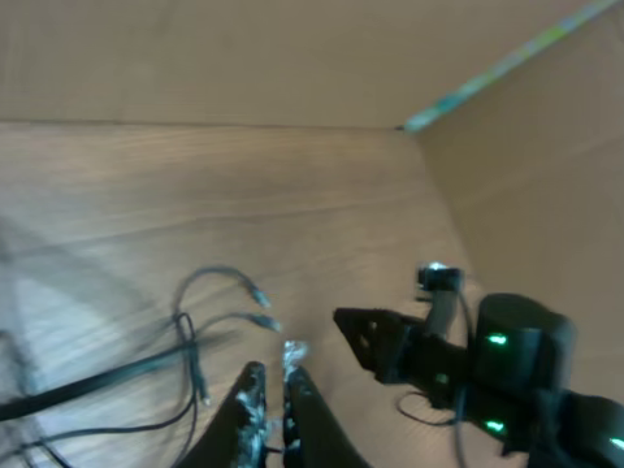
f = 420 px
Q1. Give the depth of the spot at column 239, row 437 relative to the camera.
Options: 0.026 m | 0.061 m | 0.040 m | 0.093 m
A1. 0.061 m

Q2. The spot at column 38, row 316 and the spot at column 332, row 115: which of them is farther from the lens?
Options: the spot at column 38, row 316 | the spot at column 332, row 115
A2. the spot at column 332, row 115

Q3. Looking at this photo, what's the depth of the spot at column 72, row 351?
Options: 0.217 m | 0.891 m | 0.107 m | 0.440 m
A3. 0.440 m

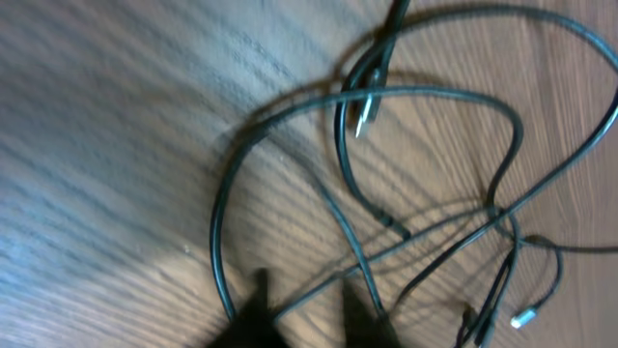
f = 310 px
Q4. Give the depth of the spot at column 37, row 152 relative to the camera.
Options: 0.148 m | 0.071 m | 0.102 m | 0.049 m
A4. 0.102 m

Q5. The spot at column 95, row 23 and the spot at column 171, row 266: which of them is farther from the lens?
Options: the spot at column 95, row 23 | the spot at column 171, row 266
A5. the spot at column 171, row 266

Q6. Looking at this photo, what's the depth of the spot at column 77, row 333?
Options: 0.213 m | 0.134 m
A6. 0.134 m

